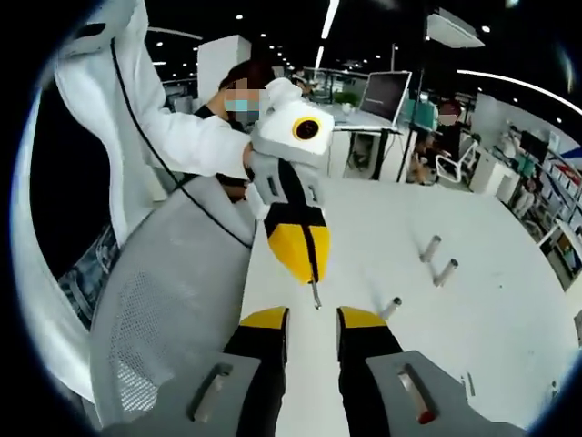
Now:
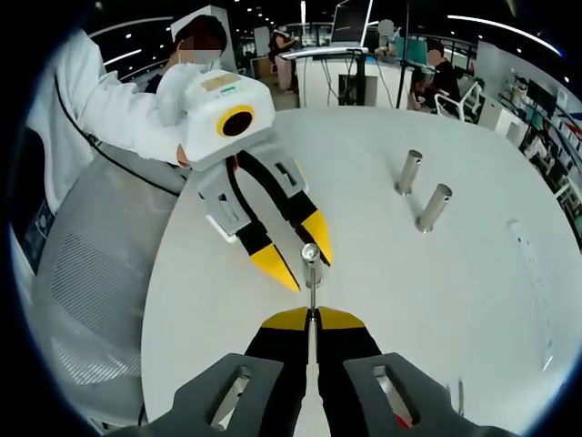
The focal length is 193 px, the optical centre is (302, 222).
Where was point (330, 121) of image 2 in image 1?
[367, 197]
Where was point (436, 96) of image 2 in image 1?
[437, 156]
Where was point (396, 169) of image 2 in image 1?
[420, 245]
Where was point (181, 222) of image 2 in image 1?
[262, 274]
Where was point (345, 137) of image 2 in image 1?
[381, 215]
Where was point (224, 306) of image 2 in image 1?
[322, 341]
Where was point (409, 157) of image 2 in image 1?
[433, 241]
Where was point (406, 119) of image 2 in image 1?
[422, 196]
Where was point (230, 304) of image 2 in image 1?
[327, 339]
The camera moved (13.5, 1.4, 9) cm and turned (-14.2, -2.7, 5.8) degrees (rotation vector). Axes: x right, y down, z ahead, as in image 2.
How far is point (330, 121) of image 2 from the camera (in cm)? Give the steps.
In image 1: (367, 197)
Lens distortion: too large to triangulate
Estimated depth ~ 40.2 cm
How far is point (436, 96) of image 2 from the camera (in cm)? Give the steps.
In image 1: (437, 156)
Lens distortion: too large to triangulate
Estimated depth ~ 123.1 cm
